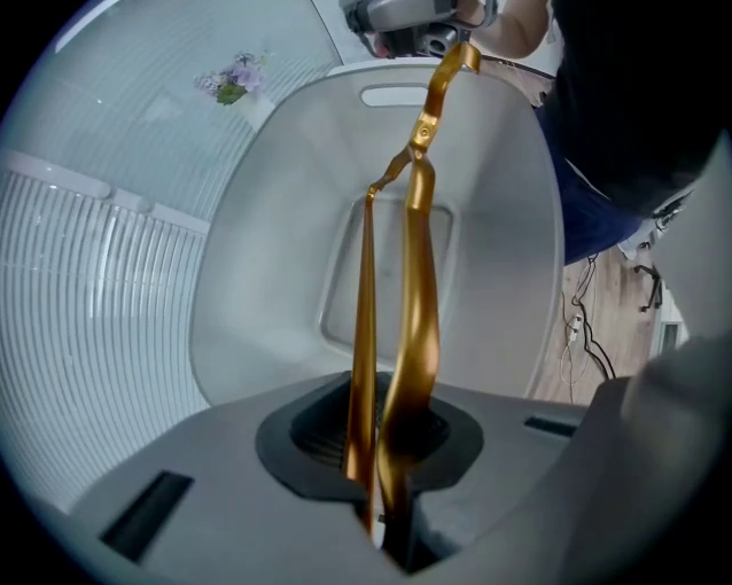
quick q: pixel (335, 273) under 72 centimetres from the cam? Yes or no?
Yes.
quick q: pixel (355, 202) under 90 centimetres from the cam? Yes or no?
Yes.
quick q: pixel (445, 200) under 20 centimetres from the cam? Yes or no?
No.
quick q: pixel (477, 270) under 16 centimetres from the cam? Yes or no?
No.
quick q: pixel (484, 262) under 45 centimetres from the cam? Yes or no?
Yes.
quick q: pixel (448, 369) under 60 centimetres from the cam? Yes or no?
Yes.
